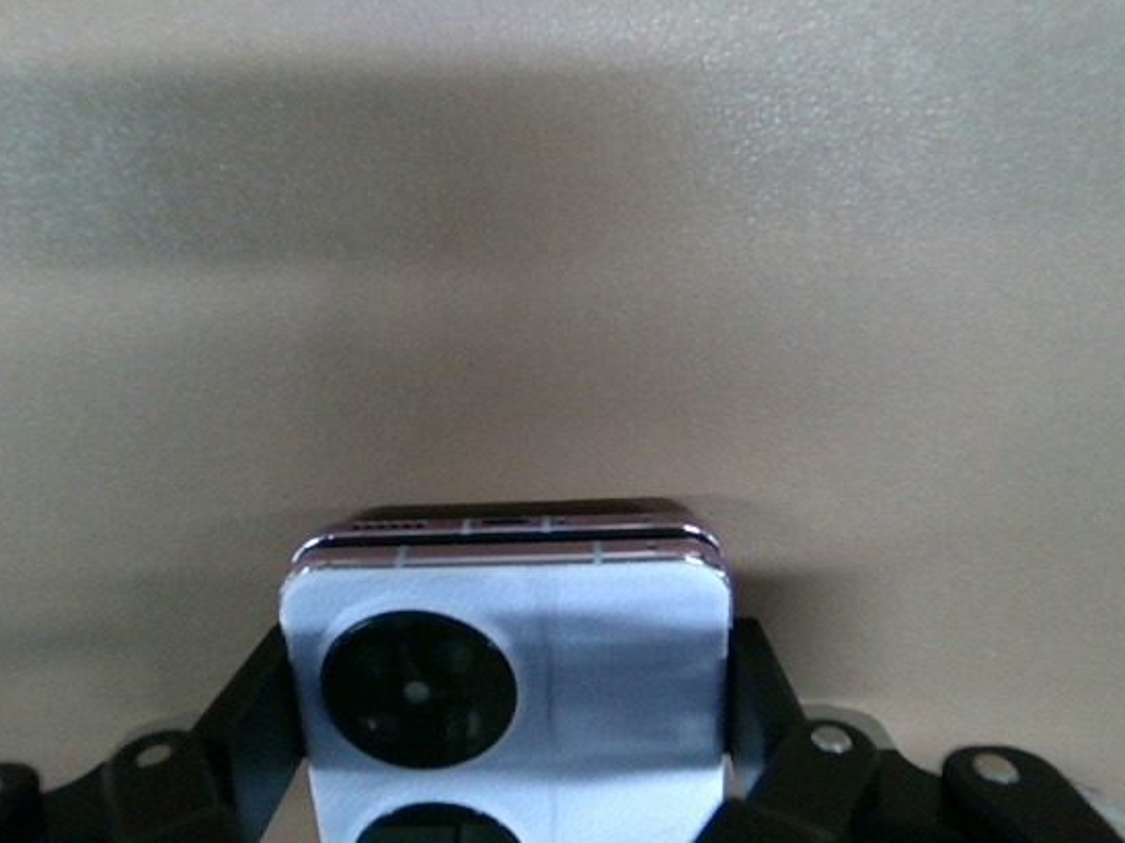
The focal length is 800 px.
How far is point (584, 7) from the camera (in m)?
0.122
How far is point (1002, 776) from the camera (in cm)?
9.7
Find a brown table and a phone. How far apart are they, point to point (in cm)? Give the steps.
Brown table: at (565, 167), depth ≈ 12.8 cm
Phone: at (506, 669), depth ≈ 13.1 cm
Difference in the image plane ≈ 8.3 cm
Depth difference = 13.1 - 12.8 = 0.3 cm
Distance = √(difference in the image plane² + depth difference²) = √(8.3² + 0.3²) = 8.3 cm
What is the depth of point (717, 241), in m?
0.131
